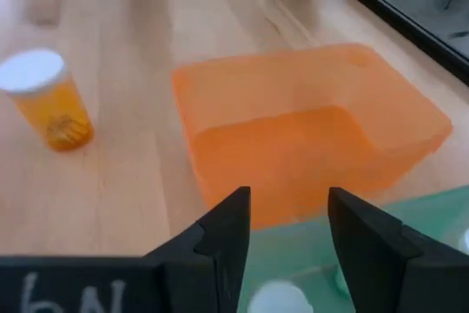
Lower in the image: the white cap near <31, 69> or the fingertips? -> the fingertips
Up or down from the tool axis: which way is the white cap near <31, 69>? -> up
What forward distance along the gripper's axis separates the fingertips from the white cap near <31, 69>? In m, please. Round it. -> 0.10
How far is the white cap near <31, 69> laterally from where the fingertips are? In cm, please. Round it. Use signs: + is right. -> -17
